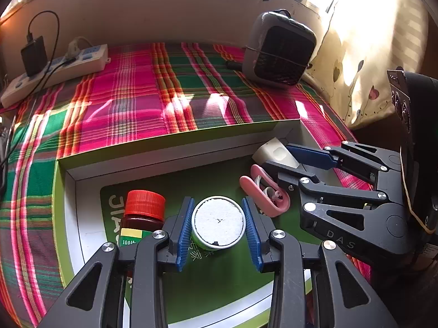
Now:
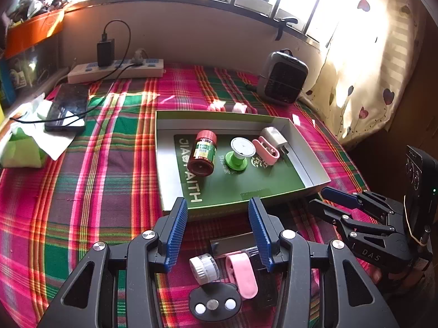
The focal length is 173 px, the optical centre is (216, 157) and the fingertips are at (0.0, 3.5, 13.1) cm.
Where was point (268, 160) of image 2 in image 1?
[271, 212]
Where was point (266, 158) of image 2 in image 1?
[266, 210]
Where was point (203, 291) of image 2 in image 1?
out of view
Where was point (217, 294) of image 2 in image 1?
out of view
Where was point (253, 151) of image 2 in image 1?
[240, 230]
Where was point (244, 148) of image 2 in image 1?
[222, 225]
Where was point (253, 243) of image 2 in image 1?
out of view
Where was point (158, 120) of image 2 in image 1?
[68, 171]
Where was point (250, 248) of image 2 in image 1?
out of view
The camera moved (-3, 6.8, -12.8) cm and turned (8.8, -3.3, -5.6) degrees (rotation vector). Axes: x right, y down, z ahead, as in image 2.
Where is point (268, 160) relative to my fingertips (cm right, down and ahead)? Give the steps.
Same point in image 1: (271, 212)
Lens distortion: small
With the camera's turn undone = (271, 212) rotated by (-8.8, 3.3, 5.6) degrees = (279, 251)
Shift in y = 251 - 160 = 91 px
Pixels from centre = 251 - 157 = 94 px
Depth = (focal length * move down - pixels from centre * move ahead) / shift = (173 * 6.8 - 94 * (-12.8)) / 91 = (1176.4 - (-1203.2)) / 91 = 2379.6 / 91 = 26.1 cm
Right of the camera: about 8.2 cm
Down from the camera: about 0.5 cm
From the fingertips = (right, down, depth) - fingertips = (8.2, 0.5, 26.1) - (0.0, 3.5, 13.1) = (8.2, -3.0, 13.0) cm
Would closing now pinch that exact spot? no
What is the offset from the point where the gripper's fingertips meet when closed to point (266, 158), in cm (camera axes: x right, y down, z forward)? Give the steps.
Same point in image 1: (266, 210)
Lens distortion: small
With the camera's turn undone = (266, 210) rotated by (-8.8, 3.3, 5.6) degrees = (273, 248)
Shift in y = 248 - 158 = 90 px
Pixels from centre = 248 - 157 = 91 px
Depth = (focal length * move down - pixels from centre * move ahead) / shift = (173 * 6.8 - 91 * (-12.8)) / 90 = (1176.4 - (-1164.8)) / 90 = 2341.2 / 90 = 26.0 cm
Right of the camera: about 7.7 cm
Down from the camera: about 0.3 cm
From the fingertips = (right, down, depth) - fingertips = (7.7, 0.3, 26.0) - (0.0, 3.5, 13.1) = (7.7, -3.2, 12.9) cm
Would closing now pinch that exact spot? no
